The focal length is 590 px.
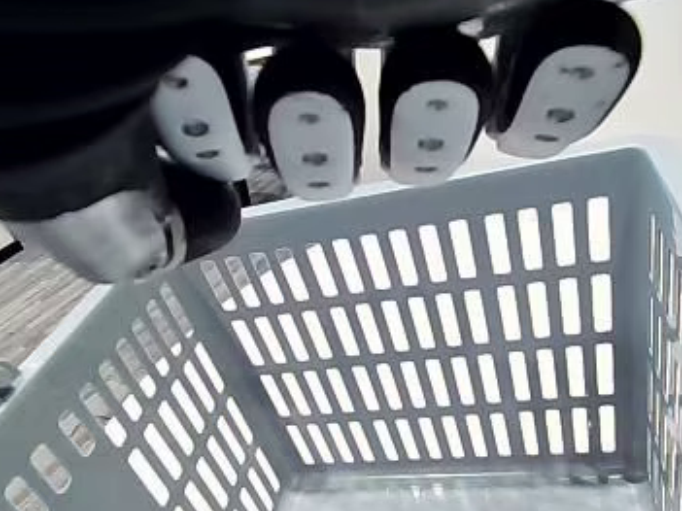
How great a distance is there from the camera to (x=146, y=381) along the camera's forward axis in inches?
11.01

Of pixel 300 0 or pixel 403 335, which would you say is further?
pixel 403 335

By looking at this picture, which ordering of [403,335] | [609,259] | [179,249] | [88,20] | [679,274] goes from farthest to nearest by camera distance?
[403,335], [609,259], [679,274], [179,249], [88,20]

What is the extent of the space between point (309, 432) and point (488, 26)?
0.334 meters

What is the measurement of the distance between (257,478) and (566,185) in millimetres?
246

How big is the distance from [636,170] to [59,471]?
25.5 centimetres

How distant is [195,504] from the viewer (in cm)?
29.8

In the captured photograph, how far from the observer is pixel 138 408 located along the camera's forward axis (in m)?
0.270

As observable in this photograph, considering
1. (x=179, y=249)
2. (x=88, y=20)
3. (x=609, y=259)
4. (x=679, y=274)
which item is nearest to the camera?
(x=88, y=20)

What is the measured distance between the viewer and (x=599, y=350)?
0.951ft

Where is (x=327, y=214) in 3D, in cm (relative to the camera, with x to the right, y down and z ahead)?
(-0.7, -2.0, 28.3)

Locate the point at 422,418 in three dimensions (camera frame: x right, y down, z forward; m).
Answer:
(0.046, 0.092, 0.346)

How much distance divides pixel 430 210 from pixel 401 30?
20.3 centimetres

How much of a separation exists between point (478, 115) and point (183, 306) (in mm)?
261

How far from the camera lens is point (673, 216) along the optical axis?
0.645 ft

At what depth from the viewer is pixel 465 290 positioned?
0.291 m

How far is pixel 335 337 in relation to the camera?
1.067 ft

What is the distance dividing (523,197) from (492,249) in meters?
0.030

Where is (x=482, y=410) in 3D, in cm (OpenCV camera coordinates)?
(7.7, 8.4, 33.3)

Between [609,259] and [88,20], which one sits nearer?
[88,20]

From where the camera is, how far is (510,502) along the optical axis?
1.098 ft

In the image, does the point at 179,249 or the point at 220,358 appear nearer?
the point at 179,249

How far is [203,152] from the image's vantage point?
8.3cm
